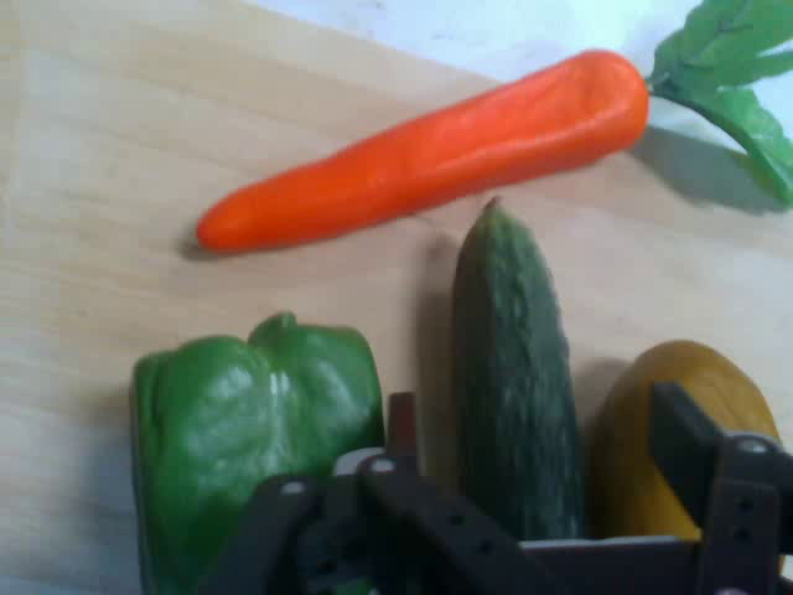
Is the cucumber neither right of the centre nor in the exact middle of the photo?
no
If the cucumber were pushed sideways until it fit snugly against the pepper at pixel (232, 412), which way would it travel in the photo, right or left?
left
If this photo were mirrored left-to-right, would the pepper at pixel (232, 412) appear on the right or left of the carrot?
right
